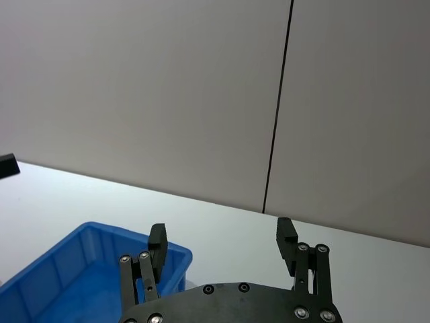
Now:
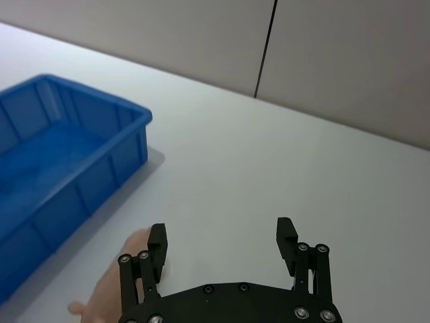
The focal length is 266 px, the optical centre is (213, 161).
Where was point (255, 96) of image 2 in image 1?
[263, 211]
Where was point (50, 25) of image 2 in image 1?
[72, 162]
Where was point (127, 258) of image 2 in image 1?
on the gripper
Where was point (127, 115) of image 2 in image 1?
[167, 255]
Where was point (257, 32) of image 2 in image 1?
[260, 161]
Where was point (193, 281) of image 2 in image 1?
out of view
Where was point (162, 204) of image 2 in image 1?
out of view
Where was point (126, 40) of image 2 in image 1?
[142, 171]
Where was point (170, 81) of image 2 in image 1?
[185, 205]
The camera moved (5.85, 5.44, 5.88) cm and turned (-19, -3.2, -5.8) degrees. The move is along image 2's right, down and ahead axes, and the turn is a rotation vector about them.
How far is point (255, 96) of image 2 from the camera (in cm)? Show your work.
In image 1: (263, 211)
Lens distortion: small
Corrected for the turn = (263, 211) rotated by (19, 3.2, 5.8) degrees = (277, 128)
Disparity in y = 128 - 96 = 32 px
Pixels from centre = 128 - 161 = -33 px
Depth = (focal length * move down - pixels from centre * move ahead) / disparity = (266 * 5.44 - (-33) * 5.88) / 32 = (1447.04 - (-194.04)) / 32 = 1641.08 / 32 = 51.3 cm
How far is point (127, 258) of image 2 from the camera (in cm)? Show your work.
In image 1: it moves with the camera, so can't triangulate
Depth by eye ~ 14.6 cm
